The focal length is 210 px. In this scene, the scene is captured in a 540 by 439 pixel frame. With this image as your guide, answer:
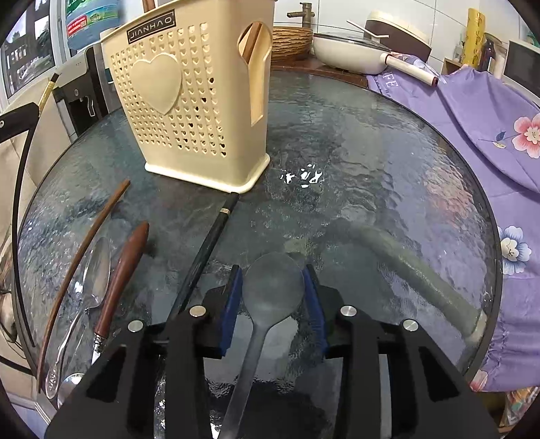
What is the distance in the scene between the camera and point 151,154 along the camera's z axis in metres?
0.187

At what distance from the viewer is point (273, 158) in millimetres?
215

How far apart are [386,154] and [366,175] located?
62 millimetres

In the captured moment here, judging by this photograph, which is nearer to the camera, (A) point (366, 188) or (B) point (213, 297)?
(B) point (213, 297)

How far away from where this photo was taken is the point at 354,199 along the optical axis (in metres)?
0.177

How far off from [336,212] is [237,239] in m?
0.081

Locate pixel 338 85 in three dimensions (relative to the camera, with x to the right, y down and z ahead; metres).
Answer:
(0.169, -0.329, 0.430)

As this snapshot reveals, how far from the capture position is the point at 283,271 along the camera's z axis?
4.99 inches

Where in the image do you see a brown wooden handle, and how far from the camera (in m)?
[124,272], 0.119 m

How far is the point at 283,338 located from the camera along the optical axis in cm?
10.9

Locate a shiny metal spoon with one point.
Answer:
[87,290]

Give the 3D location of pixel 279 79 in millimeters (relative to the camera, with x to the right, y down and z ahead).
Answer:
(21, -337, 437)

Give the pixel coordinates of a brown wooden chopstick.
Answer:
(84, 248)

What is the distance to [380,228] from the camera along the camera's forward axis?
0.157 meters

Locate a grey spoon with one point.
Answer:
(271,286)

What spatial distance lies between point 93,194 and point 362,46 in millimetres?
740

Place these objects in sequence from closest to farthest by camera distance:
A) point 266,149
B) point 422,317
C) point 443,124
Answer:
point 422,317, point 266,149, point 443,124

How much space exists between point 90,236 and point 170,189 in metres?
0.093

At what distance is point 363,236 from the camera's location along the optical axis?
0.500ft

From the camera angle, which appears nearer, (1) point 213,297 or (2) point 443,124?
(1) point 213,297

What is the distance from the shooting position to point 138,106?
0.139m

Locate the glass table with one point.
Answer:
[375,165]
